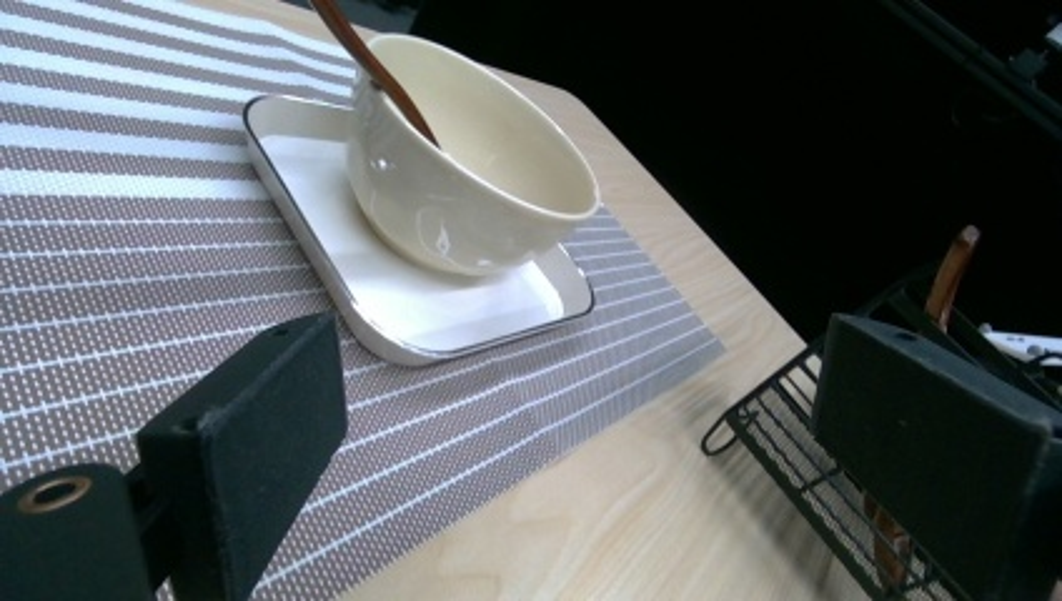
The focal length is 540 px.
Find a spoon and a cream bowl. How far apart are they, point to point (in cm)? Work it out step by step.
Spoon: at (341, 28), depth ≈ 17.3 cm
Cream bowl: at (474, 201), depth ≈ 20.2 cm
Gap across the image ≈ 6.5 cm
Depth gap = 20.2 − 17.3 = 2.9 cm
Straight-line distance = √(gap across the image² + depth gap²) = √(6.5² + 2.9²) = 7.1 cm
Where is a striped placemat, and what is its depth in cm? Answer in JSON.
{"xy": [156, 269], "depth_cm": 17.7}
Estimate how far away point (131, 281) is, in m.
0.169
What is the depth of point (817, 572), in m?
0.284
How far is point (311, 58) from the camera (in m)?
0.330
